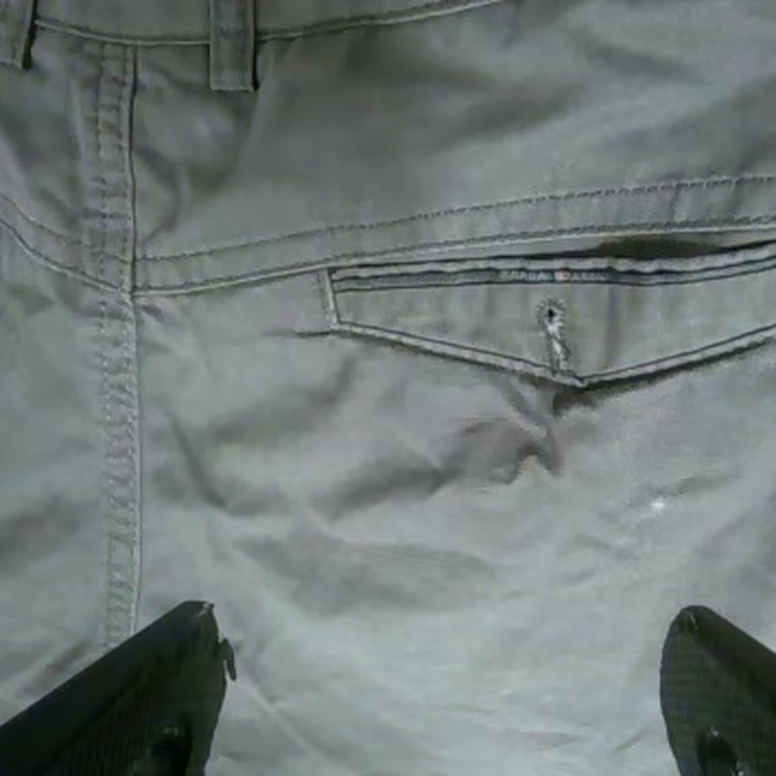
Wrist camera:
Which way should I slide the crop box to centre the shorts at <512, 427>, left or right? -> right
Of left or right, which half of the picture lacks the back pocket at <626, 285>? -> left
